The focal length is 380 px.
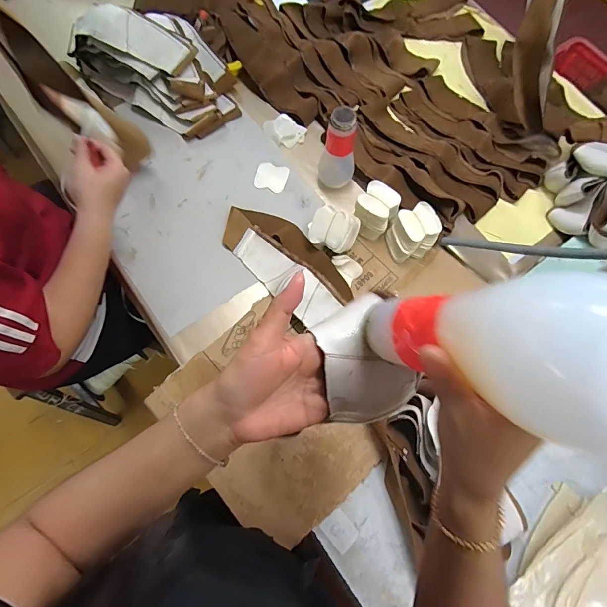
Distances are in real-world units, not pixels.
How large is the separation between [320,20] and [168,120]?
1.405 ft

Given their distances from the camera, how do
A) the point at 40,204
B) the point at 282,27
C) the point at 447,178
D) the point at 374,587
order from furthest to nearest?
the point at 282,27 → the point at 447,178 → the point at 40,204 → the point at 374,587

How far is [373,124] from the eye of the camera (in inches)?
31.89

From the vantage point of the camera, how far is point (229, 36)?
855 mm

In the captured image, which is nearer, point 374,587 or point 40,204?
point 374,587

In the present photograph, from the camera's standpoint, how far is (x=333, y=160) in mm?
759

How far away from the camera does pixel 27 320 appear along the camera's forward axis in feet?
1.652

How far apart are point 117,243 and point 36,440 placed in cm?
104.5

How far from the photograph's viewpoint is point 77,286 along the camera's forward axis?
1.894ft

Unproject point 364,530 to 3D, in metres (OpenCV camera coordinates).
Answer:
(0.092, 0.340, 0.571)

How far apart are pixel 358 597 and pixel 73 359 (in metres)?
0.655

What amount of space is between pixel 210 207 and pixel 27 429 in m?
1.147

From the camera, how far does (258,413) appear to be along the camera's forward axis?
28.2cm

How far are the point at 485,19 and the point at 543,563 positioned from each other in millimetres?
1134

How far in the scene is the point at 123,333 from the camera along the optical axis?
81.5 cm

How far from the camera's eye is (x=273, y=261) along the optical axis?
724 millimetres

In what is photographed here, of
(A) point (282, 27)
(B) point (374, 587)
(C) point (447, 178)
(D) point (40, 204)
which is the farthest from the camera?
(A) point (282, 27)

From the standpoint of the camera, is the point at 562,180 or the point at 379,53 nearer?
the point at 562,180

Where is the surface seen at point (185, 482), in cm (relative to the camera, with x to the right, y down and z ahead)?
(-9.2, 14.1, 29.9)

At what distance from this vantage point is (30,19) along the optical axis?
97.4 cm

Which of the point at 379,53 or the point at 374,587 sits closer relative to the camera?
the point at 374,587

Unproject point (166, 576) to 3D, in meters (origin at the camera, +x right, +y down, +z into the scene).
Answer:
(-0.085, 0.170, 0.237)

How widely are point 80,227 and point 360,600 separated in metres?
0.680
